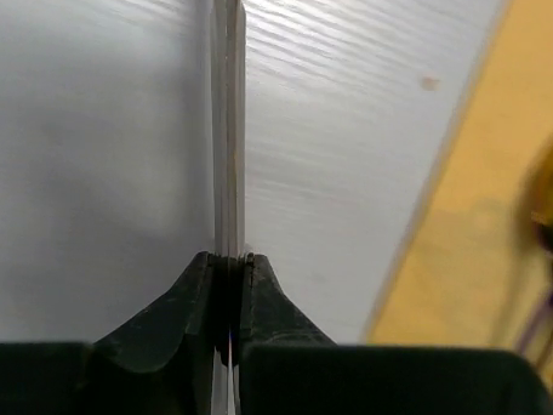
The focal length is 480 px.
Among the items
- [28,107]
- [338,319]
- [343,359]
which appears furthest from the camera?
[338,319]

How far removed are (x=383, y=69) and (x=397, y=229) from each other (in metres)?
0.055

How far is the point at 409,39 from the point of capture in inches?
5.93

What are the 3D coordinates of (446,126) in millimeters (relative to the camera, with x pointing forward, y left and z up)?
(163, -57, 27)

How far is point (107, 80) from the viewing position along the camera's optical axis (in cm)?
13.2

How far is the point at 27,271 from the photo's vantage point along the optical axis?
142 mm

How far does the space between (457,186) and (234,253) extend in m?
0.082

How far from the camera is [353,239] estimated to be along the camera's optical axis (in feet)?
0.550

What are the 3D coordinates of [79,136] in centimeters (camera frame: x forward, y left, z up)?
(13.5, 5.7, 2.1)

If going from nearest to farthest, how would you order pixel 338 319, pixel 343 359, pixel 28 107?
pixel 343 359 < pixel 28 107 < pixel 338 319

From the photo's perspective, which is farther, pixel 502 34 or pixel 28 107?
pixel 502 34

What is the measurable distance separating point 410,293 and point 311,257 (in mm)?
43

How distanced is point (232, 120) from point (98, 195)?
0.046 meters

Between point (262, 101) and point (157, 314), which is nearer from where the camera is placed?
point (157, 314)

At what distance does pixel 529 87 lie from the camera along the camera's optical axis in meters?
0.166

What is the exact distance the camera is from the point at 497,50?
159mm

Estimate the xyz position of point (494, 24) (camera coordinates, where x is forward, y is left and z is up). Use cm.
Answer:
(15.6, -7.0, 5.9)

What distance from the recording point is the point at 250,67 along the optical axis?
0.141 meters

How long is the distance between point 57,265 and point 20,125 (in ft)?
0.143

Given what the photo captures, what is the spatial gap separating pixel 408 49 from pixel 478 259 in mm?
83

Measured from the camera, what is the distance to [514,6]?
15.6cm

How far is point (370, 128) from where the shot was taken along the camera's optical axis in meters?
0.156
